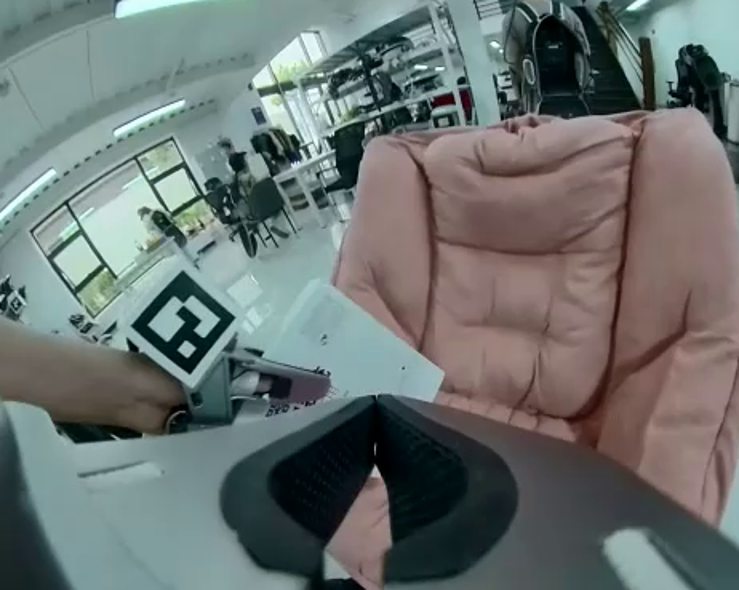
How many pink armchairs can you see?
Just one

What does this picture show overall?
A wide-angle view past a dark gripper shows a pink padded armchair, a hand beside a device with a square black-and-white marker, and a bright workshop-like room with desks and shelves behind.

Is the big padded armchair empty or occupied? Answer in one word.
Empty

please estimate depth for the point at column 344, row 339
Approximately 26.2 centimeters

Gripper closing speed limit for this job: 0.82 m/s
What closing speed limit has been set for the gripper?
0.82 m/s

